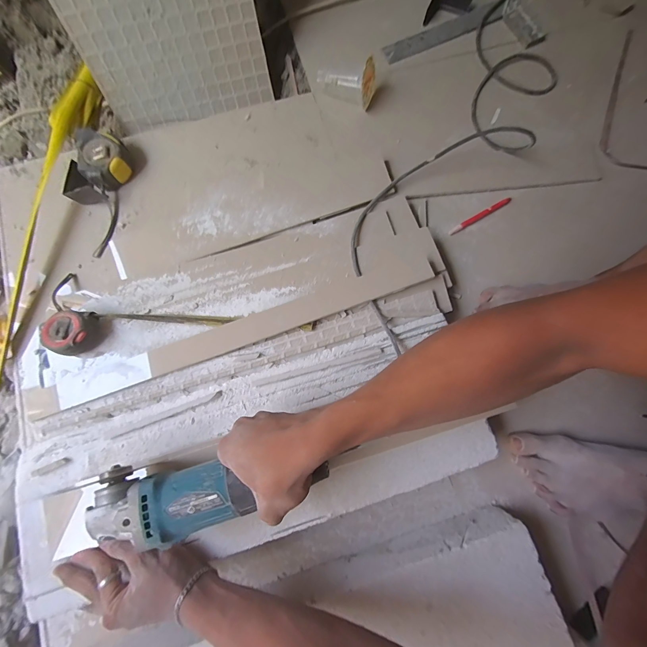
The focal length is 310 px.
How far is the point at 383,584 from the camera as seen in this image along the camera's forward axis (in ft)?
1.209

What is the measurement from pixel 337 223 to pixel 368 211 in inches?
2.22

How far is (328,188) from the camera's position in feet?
1.781

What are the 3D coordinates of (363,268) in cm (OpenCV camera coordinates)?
(6.1, -8.3, 47.4)

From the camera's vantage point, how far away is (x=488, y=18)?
608 millimetres

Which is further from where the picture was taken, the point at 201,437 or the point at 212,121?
the point at 212,121

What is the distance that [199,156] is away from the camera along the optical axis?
567 millimetres

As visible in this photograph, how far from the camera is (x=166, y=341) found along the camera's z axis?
0.452m

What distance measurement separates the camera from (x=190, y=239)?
512 millimetres

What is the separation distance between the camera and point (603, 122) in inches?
22.66

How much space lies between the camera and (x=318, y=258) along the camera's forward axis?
48.6cm

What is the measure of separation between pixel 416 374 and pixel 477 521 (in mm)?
295

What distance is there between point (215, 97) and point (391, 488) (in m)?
0.732

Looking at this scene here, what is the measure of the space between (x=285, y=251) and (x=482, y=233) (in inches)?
13.37

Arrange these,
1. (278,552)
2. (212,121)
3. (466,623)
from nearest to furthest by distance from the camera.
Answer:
1. (466,623)
2. (278,552)
3. (212,121)

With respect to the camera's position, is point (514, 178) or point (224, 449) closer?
point (224, 449)

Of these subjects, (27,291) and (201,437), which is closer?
(201,437)

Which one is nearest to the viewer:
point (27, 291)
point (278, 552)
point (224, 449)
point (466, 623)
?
point (224, 449)

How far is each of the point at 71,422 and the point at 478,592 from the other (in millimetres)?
557

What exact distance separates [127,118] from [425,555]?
853mm

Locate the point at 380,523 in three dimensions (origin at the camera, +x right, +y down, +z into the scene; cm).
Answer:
(8.1, 28.5, 44.4)

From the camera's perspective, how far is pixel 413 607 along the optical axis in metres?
0.365

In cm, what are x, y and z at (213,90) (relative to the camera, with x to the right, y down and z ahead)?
(-20.7, -43.9, 58.8)
